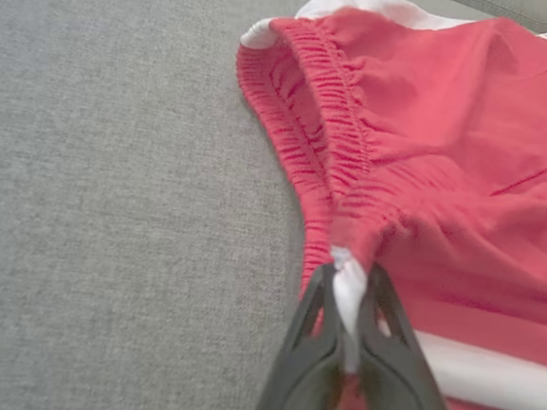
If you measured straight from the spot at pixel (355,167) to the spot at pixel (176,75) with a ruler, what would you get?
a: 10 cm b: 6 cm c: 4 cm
a: 10 cm
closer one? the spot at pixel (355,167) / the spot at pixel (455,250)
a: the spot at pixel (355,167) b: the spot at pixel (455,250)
b: the spot at pixel (455,250)
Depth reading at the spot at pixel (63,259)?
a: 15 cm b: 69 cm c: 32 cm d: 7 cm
a: 15 cm
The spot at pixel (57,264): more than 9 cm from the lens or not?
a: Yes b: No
a: Yes
